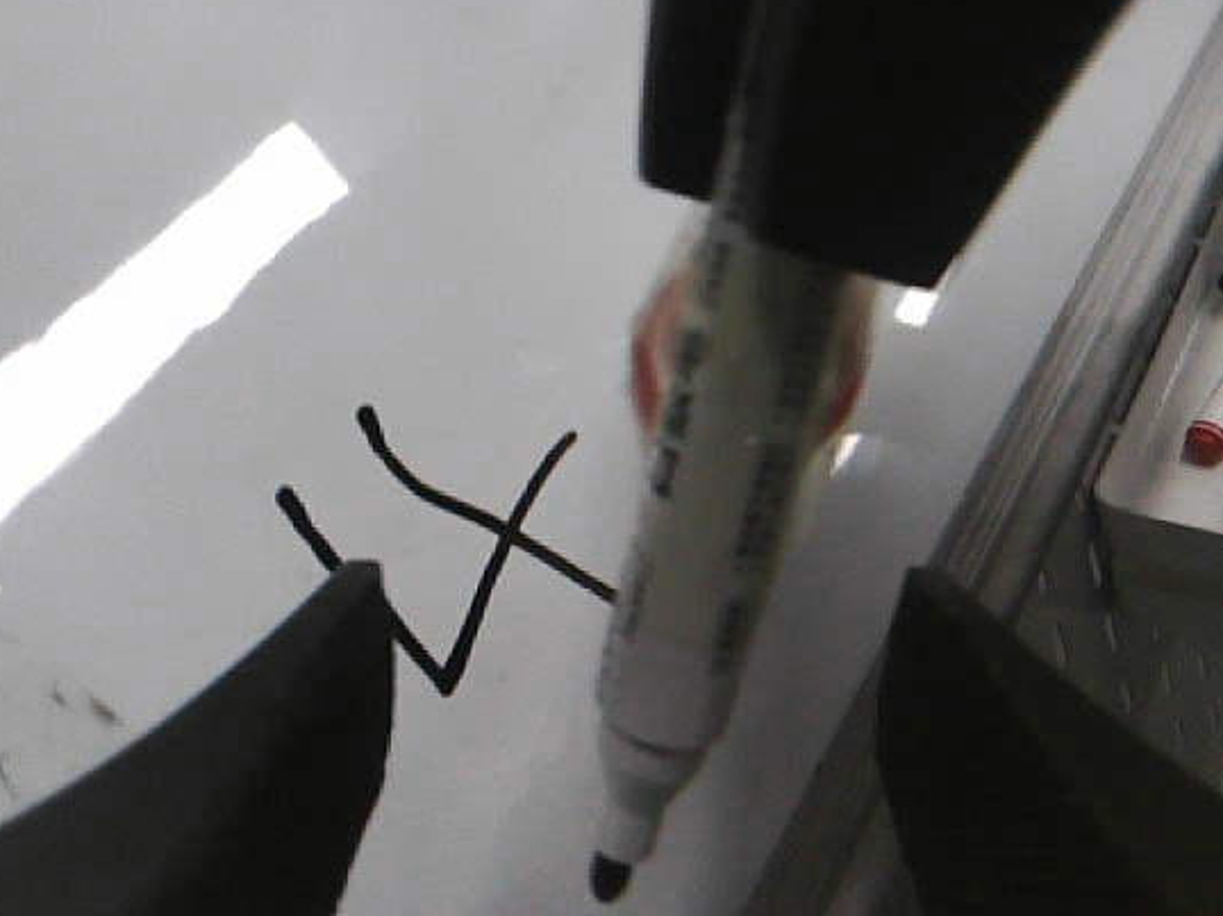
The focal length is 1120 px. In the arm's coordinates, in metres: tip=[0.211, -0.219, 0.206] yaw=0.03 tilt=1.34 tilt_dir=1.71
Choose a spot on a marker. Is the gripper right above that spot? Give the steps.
Marker: at (719, 576)
Going straight down, the gripper lands at: (662, 684)
Offset right in the image ≈ 0.010 m
Offset up in the image ≈ 0.006 m
Image right, in the arm's axes = (cos(yaw), sin(yaw)) = (cos(0.03), sin(0.03)) = (1.000, 0.030)
Image up, in the arm's axes = (-sin(yaw), cos(yaw)) = (-0.030, 1.000)
Move = offset right · image right + offset up · image up = 0.010 · (1.000, 0.030) + 0.006 · (-0.030, 1.000) = (0.010, 0.006) m
New position = tip + move = (0.211, -0.219) + (0.010, 0.006) = (0.221, -0.213) m
Length of the move = √(0.010² + 0.006²) = 0.012 m
Lined up (within 0.02 m)? 0.012 < 0.02, so yes
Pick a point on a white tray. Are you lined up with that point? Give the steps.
White tray: at (1176, 508)
Going straight down, the gripper lands at: (662, 684)
Offset right in the image ≈ 0.106 m
Offset up in the image ≈ 0.230 m
Image right, in the arm's axes = (cos(yaw), sin(yaw)) = (cos(0.03), sin(0.03)) = (1.000, 0.030)
Image up, in the arm's axes = (-sin(yaw), cos(yaw)) = (-0.030, 1.000)
Move = offset right · image right + offset up · image up = 0.106 · (1.000, 0.030) + 0.230 · (-0.030, 1.000) = (0.099, 0.233) m
New position = tip + move = (0.211, -0.219) + (0.099, 0.233) = (0.310, 0.014) m
Length of the move = √(0.099² + 0.233²) = 0.253 m
Lined up (within 0.02 m)? 0.253 ≥ 0.02, so no
